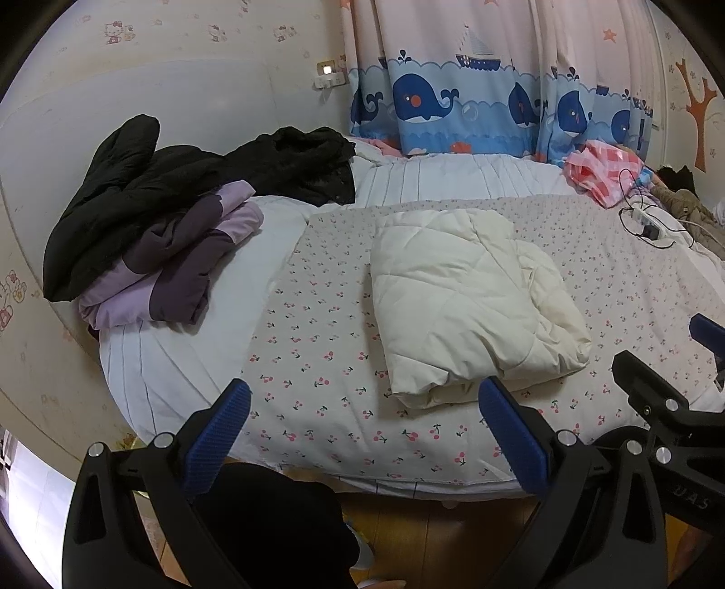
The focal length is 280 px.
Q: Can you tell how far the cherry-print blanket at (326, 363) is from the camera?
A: Around 369 mm.
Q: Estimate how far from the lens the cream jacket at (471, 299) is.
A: Around 280 mm.
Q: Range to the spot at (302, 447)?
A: Around 333 mm.
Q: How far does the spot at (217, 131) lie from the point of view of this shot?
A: Around 835 mm.
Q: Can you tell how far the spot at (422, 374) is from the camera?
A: Around 253 mm.
